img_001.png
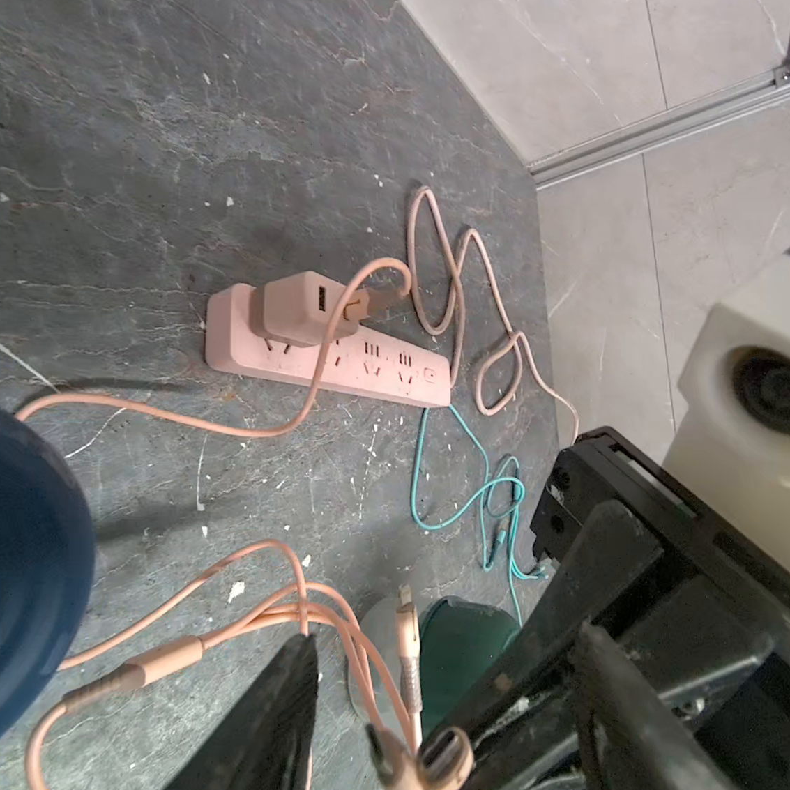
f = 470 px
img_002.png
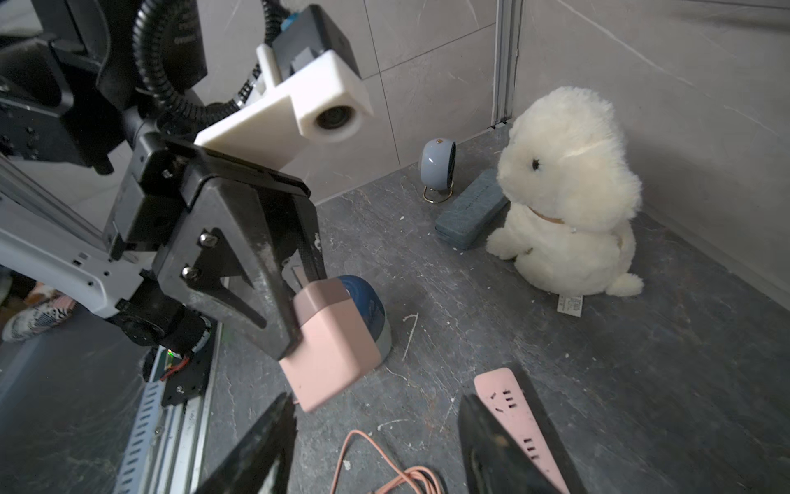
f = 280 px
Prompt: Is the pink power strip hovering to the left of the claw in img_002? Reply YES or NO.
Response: NO.

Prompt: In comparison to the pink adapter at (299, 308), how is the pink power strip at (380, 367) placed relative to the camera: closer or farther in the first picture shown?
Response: Farther.

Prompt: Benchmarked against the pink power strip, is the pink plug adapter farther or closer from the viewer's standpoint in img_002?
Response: Closer.

